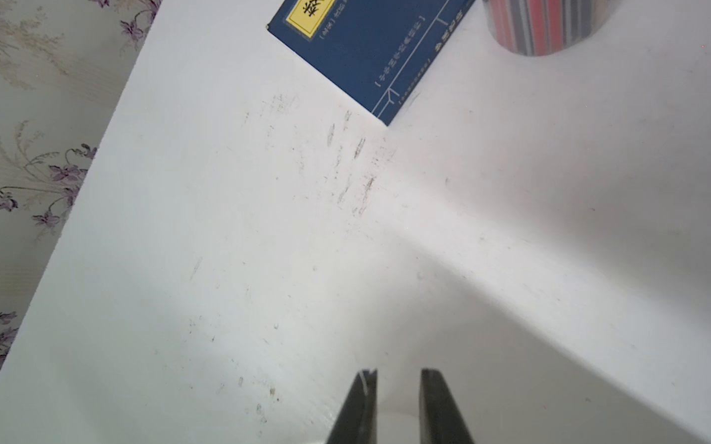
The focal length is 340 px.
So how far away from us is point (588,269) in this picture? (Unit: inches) 5.9 in
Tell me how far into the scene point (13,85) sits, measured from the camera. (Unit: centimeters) 35.9 cm
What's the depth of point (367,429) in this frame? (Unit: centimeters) 7.7 cm
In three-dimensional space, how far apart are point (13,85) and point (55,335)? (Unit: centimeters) 23.0 cm
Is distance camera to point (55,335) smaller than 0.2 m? no
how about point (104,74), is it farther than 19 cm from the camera yes
